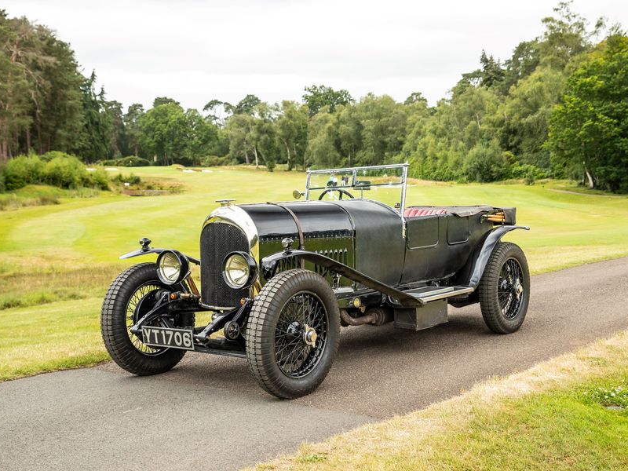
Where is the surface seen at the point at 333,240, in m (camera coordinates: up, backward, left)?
(-0.05, -6.05, -0.19)

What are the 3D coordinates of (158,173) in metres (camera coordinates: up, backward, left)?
(6.62, -64.22, 16.51)

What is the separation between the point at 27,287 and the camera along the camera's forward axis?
1598 cm

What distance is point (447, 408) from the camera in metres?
4.51

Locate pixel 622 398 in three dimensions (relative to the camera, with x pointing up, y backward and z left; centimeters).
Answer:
(-124, -458, -235)

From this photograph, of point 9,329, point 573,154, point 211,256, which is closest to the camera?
point 211,256

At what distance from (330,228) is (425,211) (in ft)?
6.90

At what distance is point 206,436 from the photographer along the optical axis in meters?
4.21

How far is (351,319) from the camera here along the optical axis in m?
6.30

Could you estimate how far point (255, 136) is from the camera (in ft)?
204

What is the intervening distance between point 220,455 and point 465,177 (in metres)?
63.7

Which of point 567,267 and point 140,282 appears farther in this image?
point 567,267

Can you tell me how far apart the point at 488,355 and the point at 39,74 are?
58.4 metres

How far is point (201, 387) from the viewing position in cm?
546

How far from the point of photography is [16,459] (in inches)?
154

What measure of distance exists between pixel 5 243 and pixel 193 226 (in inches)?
294

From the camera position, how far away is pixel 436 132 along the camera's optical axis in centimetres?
7399

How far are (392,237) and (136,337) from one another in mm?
2915

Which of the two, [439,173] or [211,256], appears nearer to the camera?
[211,256]

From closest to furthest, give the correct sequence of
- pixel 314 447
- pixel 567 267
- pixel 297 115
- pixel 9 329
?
pixel 314 447 → pixel 9 329 → pixel 567 267 → pixel 297 115

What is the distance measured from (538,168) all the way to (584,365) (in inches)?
2369

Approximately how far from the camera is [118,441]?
4.18 meters

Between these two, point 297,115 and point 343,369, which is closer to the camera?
point 343,369
